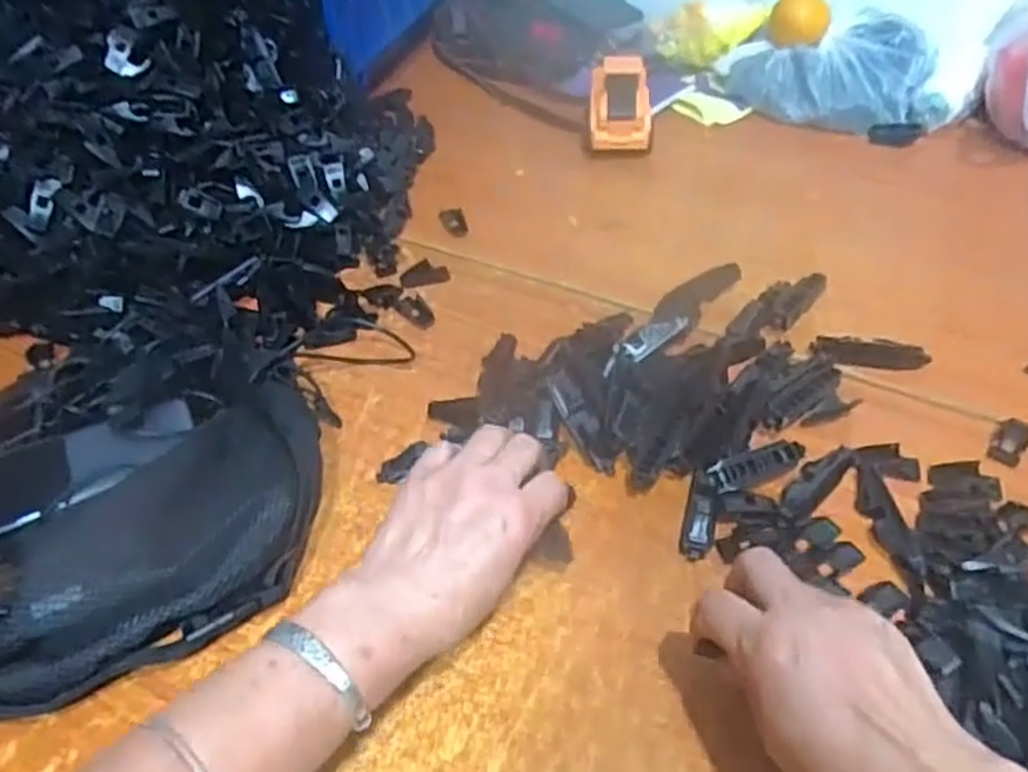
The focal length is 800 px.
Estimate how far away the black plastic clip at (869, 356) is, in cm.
58.0
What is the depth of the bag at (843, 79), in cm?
83.0
